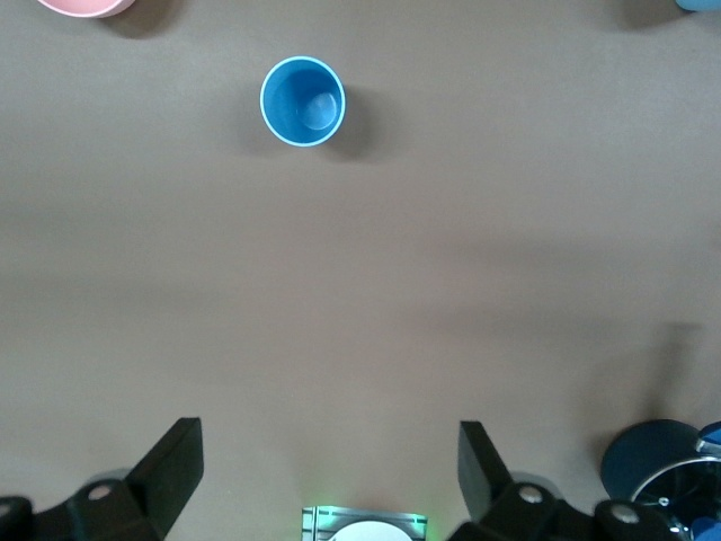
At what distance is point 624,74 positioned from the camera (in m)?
0.48

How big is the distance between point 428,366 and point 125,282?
420 millimetres

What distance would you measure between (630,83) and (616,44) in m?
0.04

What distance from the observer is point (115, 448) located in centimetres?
65.7

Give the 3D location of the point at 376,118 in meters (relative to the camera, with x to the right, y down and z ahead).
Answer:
(0.015, -0.176, 0.500)

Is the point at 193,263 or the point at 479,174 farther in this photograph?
the point at 193,263

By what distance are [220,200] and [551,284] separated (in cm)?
42.9

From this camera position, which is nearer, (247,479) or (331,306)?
(331,306)

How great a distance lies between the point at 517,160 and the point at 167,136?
1.359 feet

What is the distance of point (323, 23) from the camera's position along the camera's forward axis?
18.58 inches

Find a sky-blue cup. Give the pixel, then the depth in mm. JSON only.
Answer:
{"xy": [302, 102], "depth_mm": 493}

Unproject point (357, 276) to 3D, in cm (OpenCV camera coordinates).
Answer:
(-0.7, 0.6, 56.0)

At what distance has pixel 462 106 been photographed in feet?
1.62

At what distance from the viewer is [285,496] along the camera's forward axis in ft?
2.22

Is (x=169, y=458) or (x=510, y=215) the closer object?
(x=169, y=458)

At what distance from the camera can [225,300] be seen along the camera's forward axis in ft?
1.89

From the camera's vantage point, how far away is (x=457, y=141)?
505 millimetres

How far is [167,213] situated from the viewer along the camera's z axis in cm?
54.2
